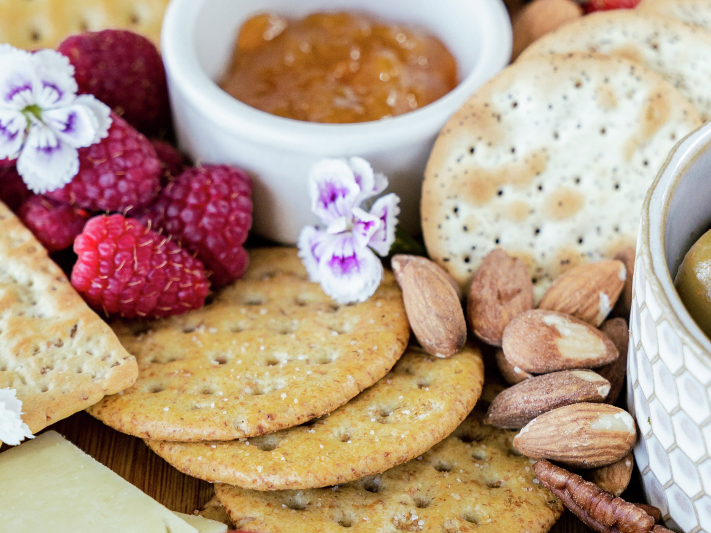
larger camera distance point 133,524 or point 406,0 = point 406,0
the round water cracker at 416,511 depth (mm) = 326
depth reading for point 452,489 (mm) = 331
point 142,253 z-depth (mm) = 341
